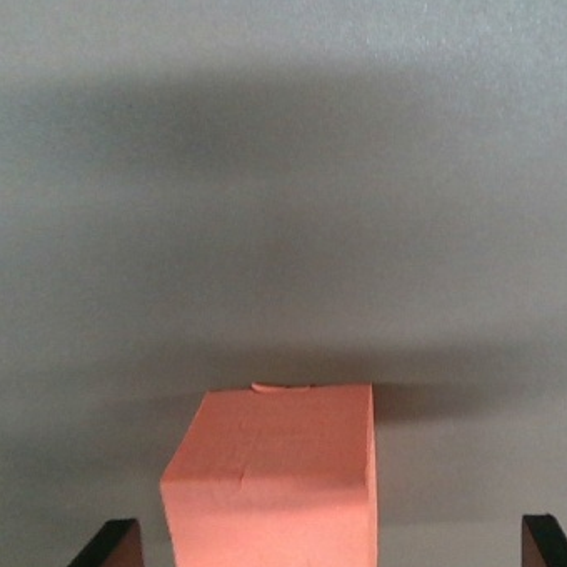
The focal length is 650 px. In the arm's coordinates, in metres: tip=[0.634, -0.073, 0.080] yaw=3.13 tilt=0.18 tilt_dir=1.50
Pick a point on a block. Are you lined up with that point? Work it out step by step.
Block: pixel (269, 476)
Where the gripper would land: (340, 454)
Offset right in the image ≈ -0.021 m
Offset up in the image ≈ -0.004 m
Image right, in the arm's axes = (cos(yaw), sin(yaw)) = (cos(3.13), sin(3.13)) = (-1.000, 0.012)
Image up, in the arm's axes = (-sin(yaw), cos(yaw)) = (-0.012, -1.000)
Move = offset right × image right + offset up × image up = -0.021 × (-1.000, 0.012) + (-0.004) × (-0.012, -1.000) = (0.021, 0.004) m
New position = tip + move = (0.634, -0.073) + (0.021, 0.004) = (0.655, -0.069) m
Distance to move = √(0.021² + 0.004²) = 0.021 m
Lined up (within 0.02 m)? 0.021 ≥ 0.02, so no
